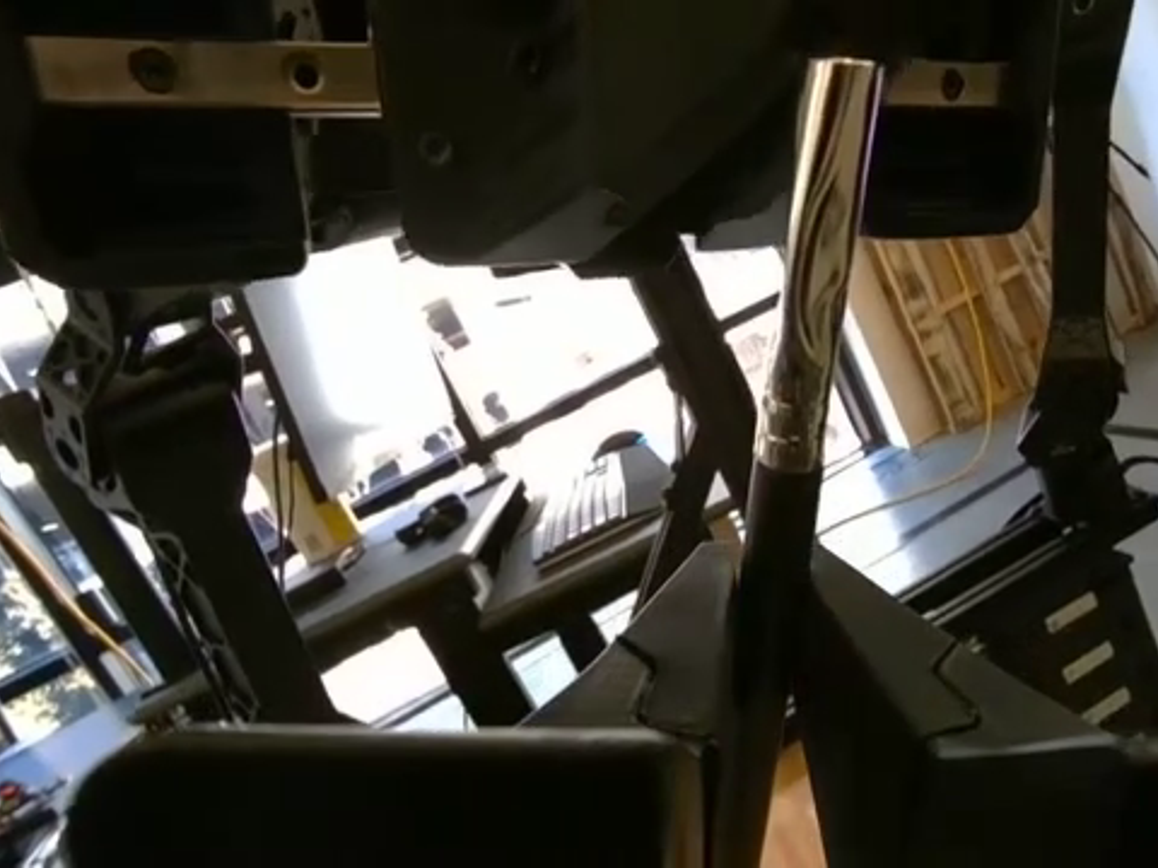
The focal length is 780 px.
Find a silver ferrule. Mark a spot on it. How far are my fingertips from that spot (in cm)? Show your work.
Where the fingertips would meet: at (755, 578), depth ≈ 11.0 cm
Silver ferrule: at (838, 107), depth ≈ 7.4 cm
Forward = object depth - fingertip depth = 7.4 - 11.0 = -3.6 cm
Right of the fingertips ≈ 0.5 cm
Down from the fingertips ≈ -5.1 cm
Straight-line distance = √(forward² + right² + down²) = √((-3.6)² + 0.5² + (-5.1)²) = 6.3 cm
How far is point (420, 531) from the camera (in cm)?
113.9
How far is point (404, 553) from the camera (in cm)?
109.2
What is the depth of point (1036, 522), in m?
0.646
